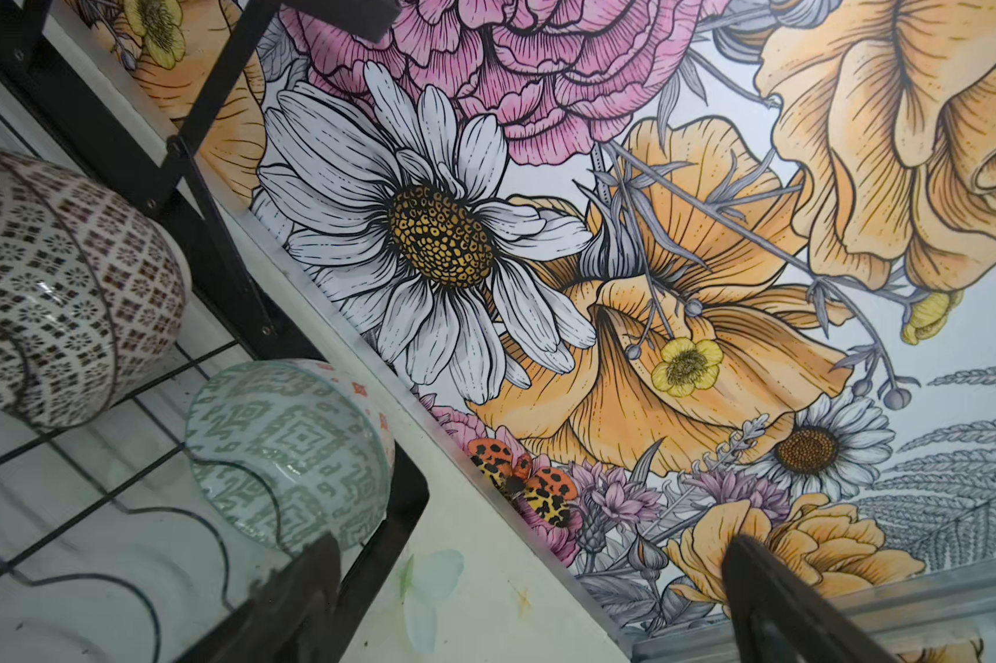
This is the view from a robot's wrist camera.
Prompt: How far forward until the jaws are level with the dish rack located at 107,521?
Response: 70 mm.

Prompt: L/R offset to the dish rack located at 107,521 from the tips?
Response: Left: 202 mm.

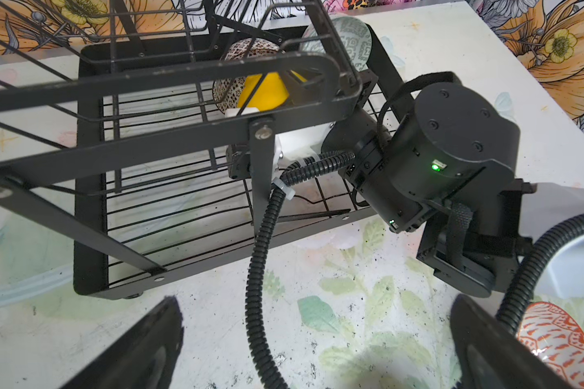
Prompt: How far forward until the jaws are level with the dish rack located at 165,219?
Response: 201 mm.

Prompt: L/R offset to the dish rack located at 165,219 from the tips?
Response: Left: 177 mm.

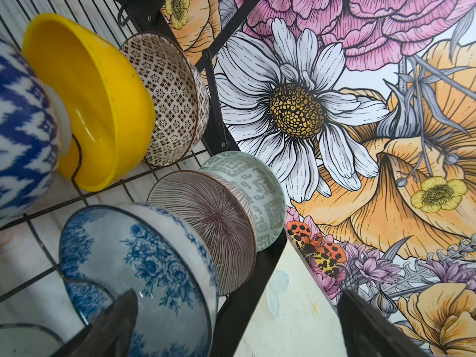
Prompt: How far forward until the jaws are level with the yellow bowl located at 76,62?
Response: 126 mm.

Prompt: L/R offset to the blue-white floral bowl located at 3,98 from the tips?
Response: Left: 96 mm.

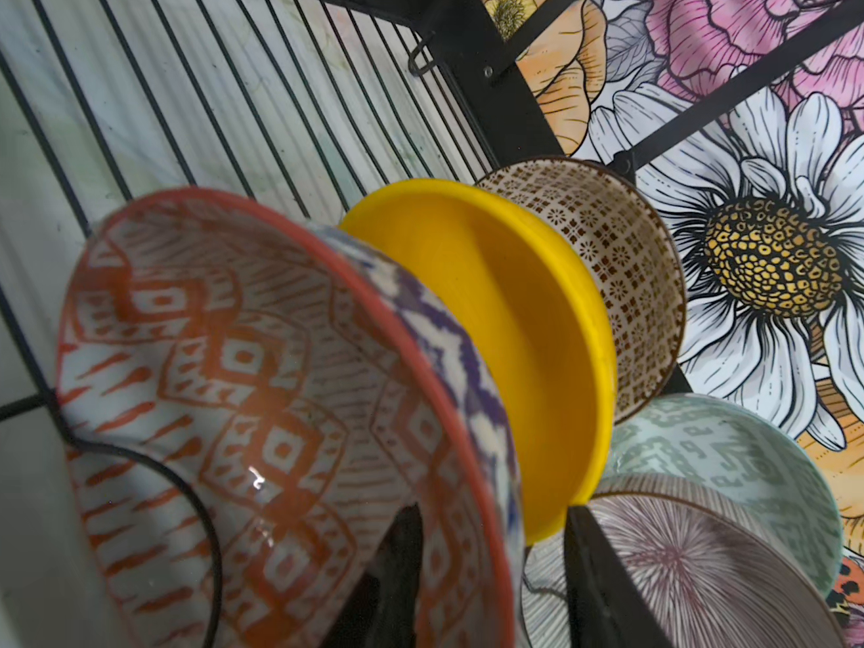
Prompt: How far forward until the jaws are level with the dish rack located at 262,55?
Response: 179 mm.

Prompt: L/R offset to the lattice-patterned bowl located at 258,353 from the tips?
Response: Left: 66 mm.

